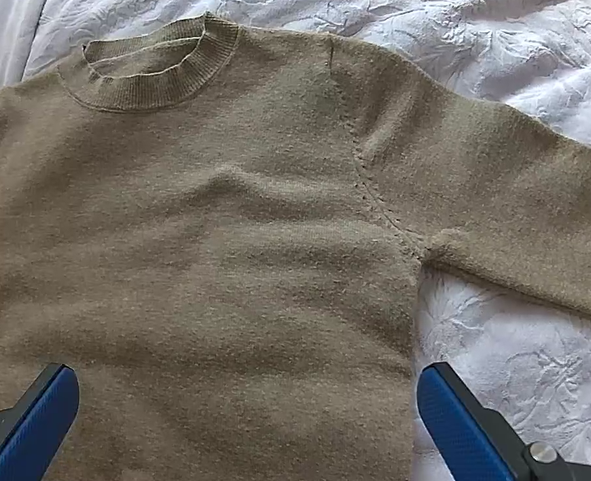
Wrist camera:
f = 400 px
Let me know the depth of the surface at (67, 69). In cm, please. 33.6
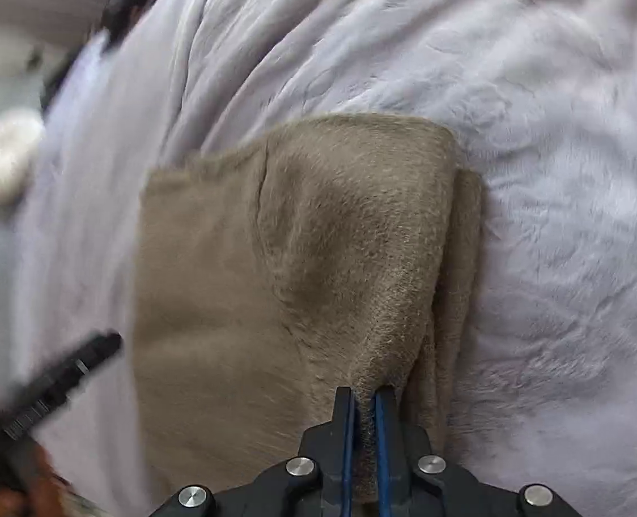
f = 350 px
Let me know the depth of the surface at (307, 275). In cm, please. 13.8
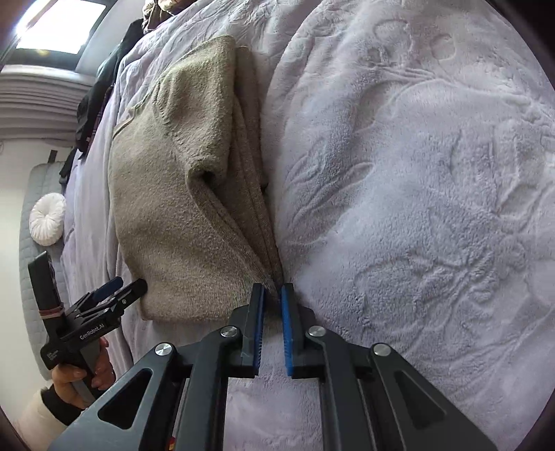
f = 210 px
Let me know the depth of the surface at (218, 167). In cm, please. 12.1
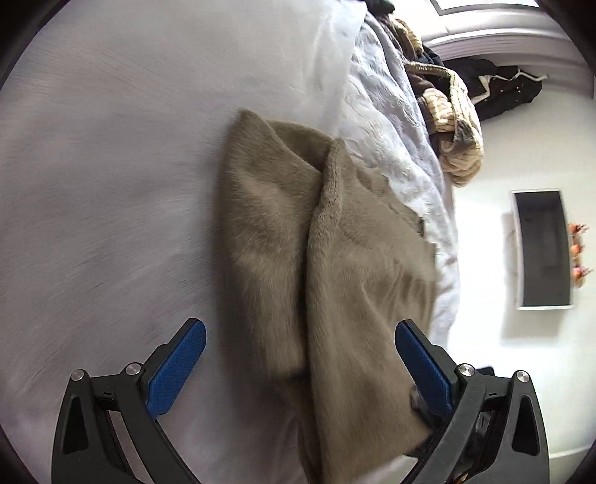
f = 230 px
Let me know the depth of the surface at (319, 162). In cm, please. 17.0
